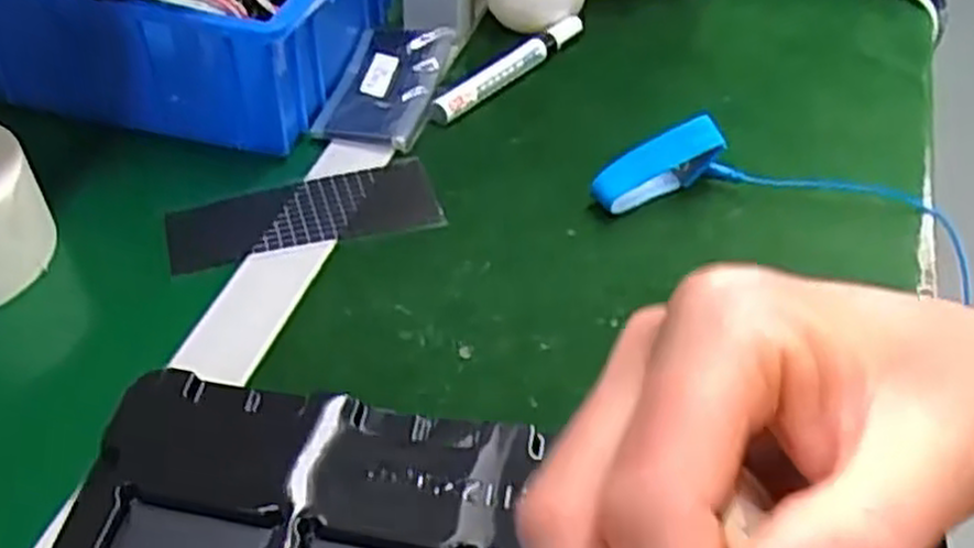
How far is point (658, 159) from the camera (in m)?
0.454
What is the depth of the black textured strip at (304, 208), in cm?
47.6
